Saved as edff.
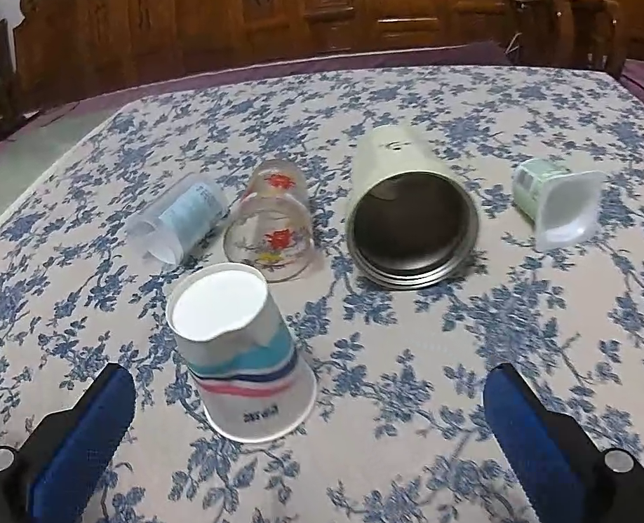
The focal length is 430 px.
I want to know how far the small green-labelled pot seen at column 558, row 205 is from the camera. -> 29.8cm.
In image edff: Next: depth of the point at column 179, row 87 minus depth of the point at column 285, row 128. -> 73.2cm.
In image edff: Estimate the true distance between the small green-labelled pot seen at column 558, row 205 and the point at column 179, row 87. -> 131.4cm.
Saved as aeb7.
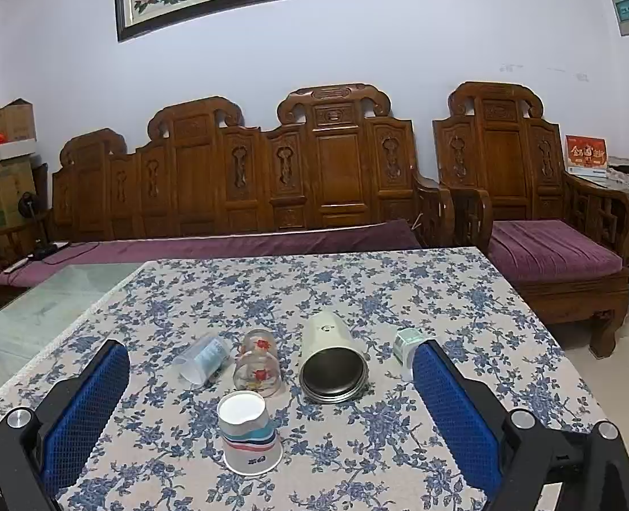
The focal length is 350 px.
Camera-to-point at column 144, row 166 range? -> 167.6cm.
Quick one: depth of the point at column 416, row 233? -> 140.3cm.
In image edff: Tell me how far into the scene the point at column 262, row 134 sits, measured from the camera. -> 56.4cm.
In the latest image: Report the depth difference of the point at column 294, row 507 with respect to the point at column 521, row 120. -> -111.0cm.
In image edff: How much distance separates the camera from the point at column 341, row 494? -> 20.2cm.
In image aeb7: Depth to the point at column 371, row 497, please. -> 30.7cm.
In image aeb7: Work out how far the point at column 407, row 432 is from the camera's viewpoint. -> 39.0cm.
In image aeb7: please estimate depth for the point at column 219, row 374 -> 51.9cm.
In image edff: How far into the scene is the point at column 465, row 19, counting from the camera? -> 116.0cm.
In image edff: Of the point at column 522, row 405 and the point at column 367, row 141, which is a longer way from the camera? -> The point at column 367, row 141.
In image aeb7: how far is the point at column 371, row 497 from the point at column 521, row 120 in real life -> 171.5cm.
